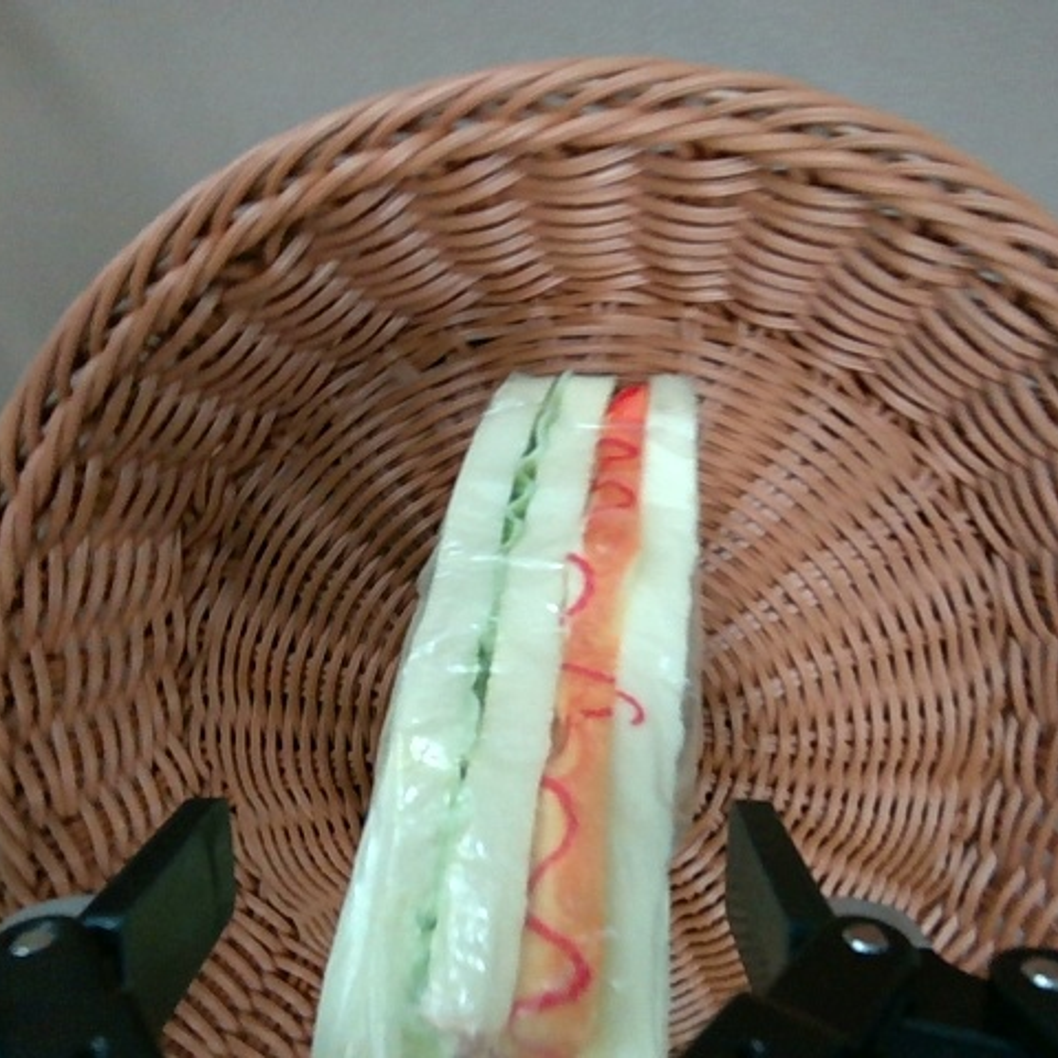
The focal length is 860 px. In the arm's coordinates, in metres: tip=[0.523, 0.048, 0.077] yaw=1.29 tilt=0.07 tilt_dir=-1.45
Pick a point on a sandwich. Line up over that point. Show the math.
Sandwich: pixel (545, 728)
Where the gripper would land: (487, 814)
Offset right in the picture ~ 0.013 m
Offset up in the picture ~ 0.024 m
Picture right, in the arm's axes = (cos(yaw), sin(yaw)) = (cos(1.29), sin(1.29)) = (0.277, 0.961)
Picture up, in the arm's axes = (-sin(yaw), cos(yaw)) = (-0.961, 0.277)
Move = offset right * picture right + offset up * picture up = 0.013 * (0.277, 0.961) + 0.024 * (-0.961, 0.277) = (-0.019, 0.019) m
New position = tip + move = (0.523, 0.048) + (-0.019, 0.019) = (0.504, 0.067) m
Distance to move = sqrt((-0.019)**2 + 0.019**2) = 0.027 m
Already lined up (within 0.02 m)? 0.027 >= 0.02, so no
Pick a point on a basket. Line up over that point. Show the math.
Basket: pixel (173, 505)
Where the gripper would land: (487, 814)
Offset right in the picture ~ -0.084 m
Offset up in the picture ~ 0.052 m
Picture right, in the arm's axes = (cos(yaw), sin(yaw)) = (cos(1.29), sin(1.29)) = (0.277, 0.961)
Picture up, in the arm's axes = (-sin(yaw), cos(yaw)) = (-0.961, 0.277)
Move = offset right * picture right + offset up * picture up = -0.084 * (0.277, 0.961) + 0.052 * (-0.961, 0.277) = (-0.073, -0.066) m
New position = tip + move = (0.523, 0.048) + (-0.073, -0.066) = (0.450, -0.018) m
Distance to move = sqrt((-0.073)**2 + (-0.066)**2) = 0.098 m
Already lined up (within 0.02 m)? 0.098 >= 0.02, so no
